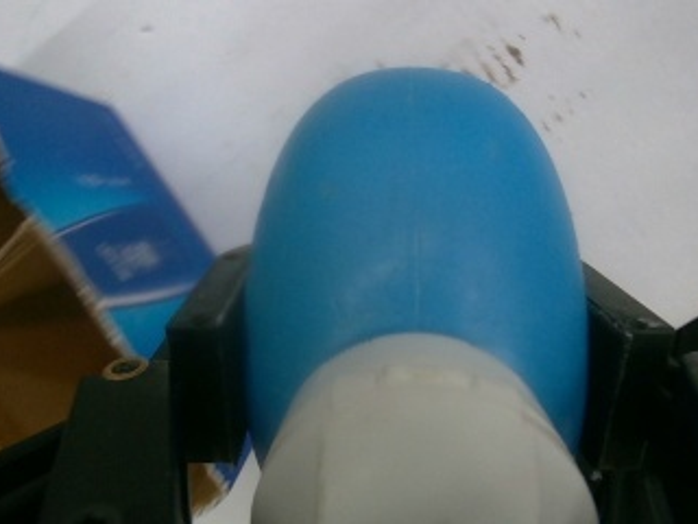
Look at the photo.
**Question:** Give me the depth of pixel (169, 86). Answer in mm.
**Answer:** 353 millimetres.

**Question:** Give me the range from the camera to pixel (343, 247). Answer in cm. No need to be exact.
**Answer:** 7 centimetres.

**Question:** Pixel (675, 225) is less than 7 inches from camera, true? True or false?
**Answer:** False.

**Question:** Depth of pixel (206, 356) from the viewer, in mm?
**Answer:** 73 millimetres.

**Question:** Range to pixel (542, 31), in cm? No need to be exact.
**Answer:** 33 centimetres.

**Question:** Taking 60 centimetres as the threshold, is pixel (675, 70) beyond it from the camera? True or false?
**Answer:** False.

